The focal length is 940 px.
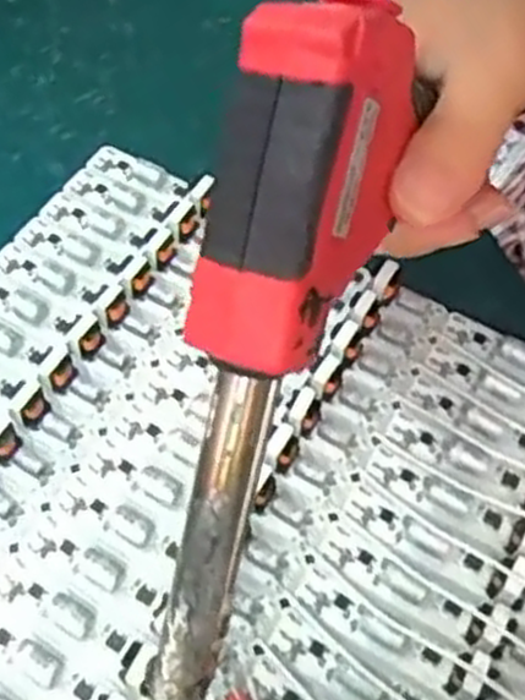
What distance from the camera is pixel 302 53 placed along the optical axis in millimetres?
197

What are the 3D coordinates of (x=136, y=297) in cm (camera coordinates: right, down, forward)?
(-4.5, -1.9, 33.1)

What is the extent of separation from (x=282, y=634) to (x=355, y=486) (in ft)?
0.165

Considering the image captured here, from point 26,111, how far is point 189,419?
15.9cm

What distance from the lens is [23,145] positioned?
37.1cm

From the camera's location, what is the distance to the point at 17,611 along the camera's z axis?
0.909ft

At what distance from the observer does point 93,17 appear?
41.2 cm

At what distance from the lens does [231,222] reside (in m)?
0.208

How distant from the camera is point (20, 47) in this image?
15.82 inches

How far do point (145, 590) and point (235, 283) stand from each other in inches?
4.54

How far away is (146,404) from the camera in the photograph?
313 millimetres

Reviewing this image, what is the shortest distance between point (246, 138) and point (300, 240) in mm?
26

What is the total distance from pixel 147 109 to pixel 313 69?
20.6 centimetres

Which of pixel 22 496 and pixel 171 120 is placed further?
pixel 171 120

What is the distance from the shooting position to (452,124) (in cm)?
24.0

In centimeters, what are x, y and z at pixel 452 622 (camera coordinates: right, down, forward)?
(5.3, 7.6, 28.3)

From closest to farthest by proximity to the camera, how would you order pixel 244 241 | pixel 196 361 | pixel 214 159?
pixel 244 241 → pixel 196 361 → pixel 214 159

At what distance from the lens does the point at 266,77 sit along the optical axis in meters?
0.200

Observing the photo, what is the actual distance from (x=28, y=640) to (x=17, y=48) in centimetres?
25.6

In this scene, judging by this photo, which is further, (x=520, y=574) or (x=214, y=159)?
(x=214, y=159)

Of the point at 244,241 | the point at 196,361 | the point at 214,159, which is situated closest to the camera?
the point at 244,241

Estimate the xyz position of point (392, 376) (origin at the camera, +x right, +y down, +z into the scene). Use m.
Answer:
(0.043, 0.008, 0.323)
